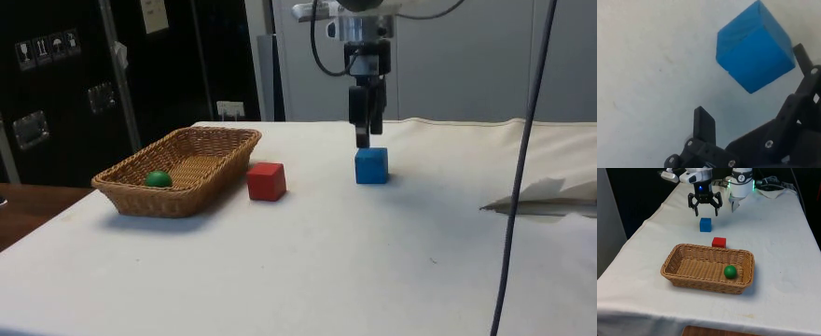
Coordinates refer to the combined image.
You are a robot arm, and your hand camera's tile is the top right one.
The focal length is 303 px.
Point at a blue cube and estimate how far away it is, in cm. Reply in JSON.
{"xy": [755, 46], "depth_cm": 24.8}
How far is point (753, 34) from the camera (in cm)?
24.2
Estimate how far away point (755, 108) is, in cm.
36.0
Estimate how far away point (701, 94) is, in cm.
35.0
